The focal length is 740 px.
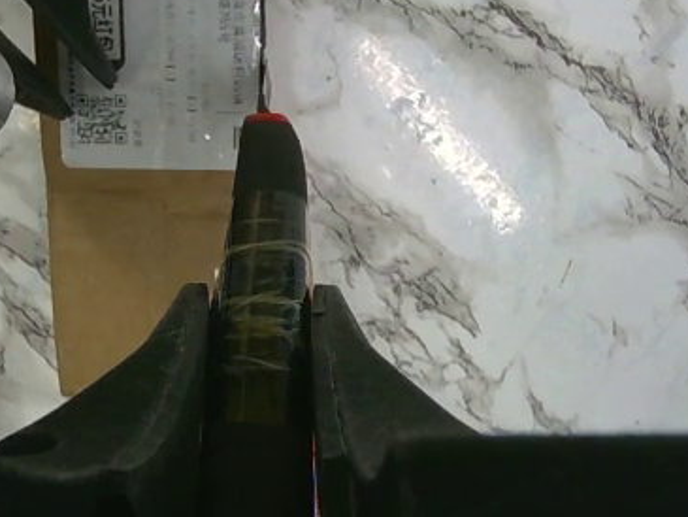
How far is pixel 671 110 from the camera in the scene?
32.7 centimetres

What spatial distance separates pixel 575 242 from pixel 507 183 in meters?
0.04

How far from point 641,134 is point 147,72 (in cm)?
21.8

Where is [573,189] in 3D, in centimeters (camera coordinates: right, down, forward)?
(10.1, -3.1, 33.2)

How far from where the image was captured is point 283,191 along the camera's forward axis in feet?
0.52

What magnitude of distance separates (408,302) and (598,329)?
9.1 cm

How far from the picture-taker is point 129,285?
24.5 centimetres

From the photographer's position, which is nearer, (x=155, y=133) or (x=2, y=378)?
(x=155, y=133)

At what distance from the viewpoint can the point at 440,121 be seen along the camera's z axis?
317 mm

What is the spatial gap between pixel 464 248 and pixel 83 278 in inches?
6.60

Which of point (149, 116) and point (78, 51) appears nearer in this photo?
point (78, 51)

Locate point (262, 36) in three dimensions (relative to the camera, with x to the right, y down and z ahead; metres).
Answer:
(-0.026, -0.070, 0.229)

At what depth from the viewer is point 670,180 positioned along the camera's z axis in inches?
13.25

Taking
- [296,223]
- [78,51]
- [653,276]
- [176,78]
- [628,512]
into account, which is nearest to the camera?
[628,512]

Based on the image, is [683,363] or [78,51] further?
[683,363]

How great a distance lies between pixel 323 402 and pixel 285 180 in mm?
82

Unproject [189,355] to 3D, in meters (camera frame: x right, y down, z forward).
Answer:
(-0.022, 0.014, 0.104)

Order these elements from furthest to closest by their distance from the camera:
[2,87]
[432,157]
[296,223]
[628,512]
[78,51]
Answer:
[432,157] > [78,51] > [296,223] > [2,87] > [628,512]

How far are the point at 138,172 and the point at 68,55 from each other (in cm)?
4.2

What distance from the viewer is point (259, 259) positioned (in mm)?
138

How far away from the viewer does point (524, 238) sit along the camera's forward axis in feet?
1.10

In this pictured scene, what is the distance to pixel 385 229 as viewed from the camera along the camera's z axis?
0.33 metres

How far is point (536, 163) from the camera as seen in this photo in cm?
32.7
